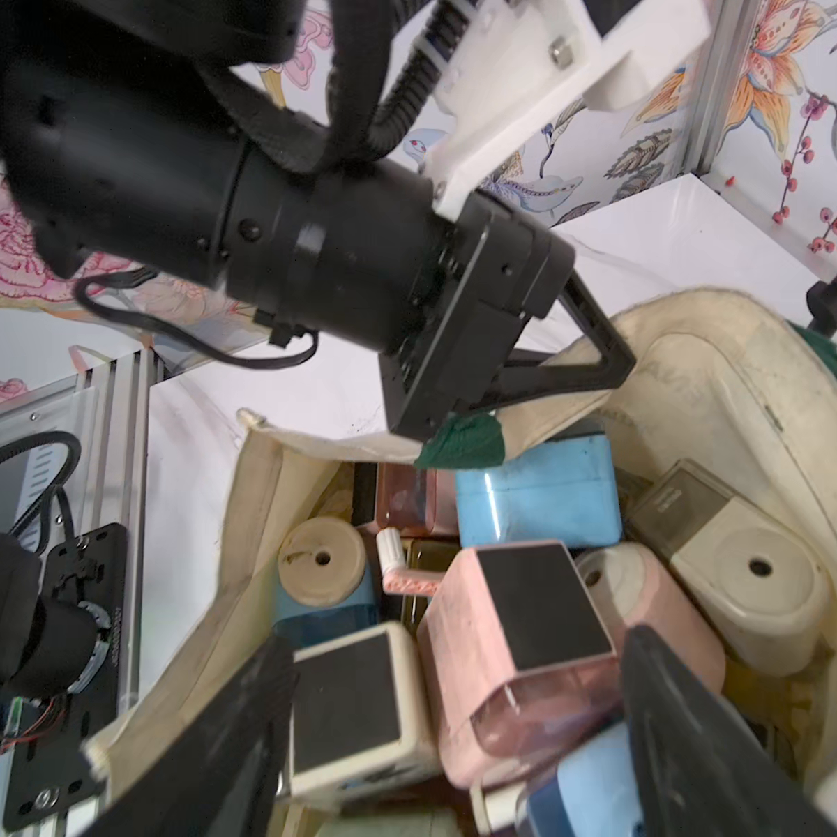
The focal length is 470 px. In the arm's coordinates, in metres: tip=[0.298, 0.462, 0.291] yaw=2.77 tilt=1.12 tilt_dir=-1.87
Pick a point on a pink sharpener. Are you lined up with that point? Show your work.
Pink sharpener: pixel (544, 608)
Spot straight below the gripper: (484, 713)
Offset right in the picture ≈ 0.023 m
Offset up in the picture ≈ 0.029 m
Picture right, in the arm's axes = (cos(yaw), sin(yaw)) = (cos(2.77), sin(2.77)) = (-0.932, 0.363)
Picture up, in the arm's axes = (-sin(yaw), cos(yaw)) = (-0.363, -0.932)
Move = offset right × picture right + offset up × picture up = 0.023 × (-0.932, 0.363) + 0.029 × (-0.363, -0.932) = (-0.032, -0.019) m
Goal = tip + move = (0.298, 0.462) + (-0.032, -0.019) = (0.266, 0.443) m
Length of the move = √((-0.032)² + (-0.019)²) = 0.037 m
Lined up (within 0.02 m)? 0.037 ≥ 0.02, so no
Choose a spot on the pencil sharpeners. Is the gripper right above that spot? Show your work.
Pencil sharpeners: pixel (537, 500)
Spot straight below the gripper: (484, 713)
Offset right in the picture ≈ 0.025 m
Offset up in the picture ≈ 0.077 m
Picture right, in the arm's axes = (cos(yaw), sin(yaw)) = (cos(2.77), sin(2.77)) = (-0.932, 0.363)
Picture up, in the arm's axes = (-sin(yaw), cos(yaw)) = (-0.363, -0.932)
Move = offset right × picture right + offset up × picture up = 0.025 × (-0.932, 0.363) + 0.077 × (-0.363, -0.932) = (-0.051, -0.063) m
Goal = tip + move = (0.298, 0.462) + (-0.051, -0.063) = (0.247, 0.399) m
Length of the move = √((-0.051)² + (-0.063)²) = 0.081 m
Lined up (within 0.02 m)? 0.081 ≥ 0.02, so no
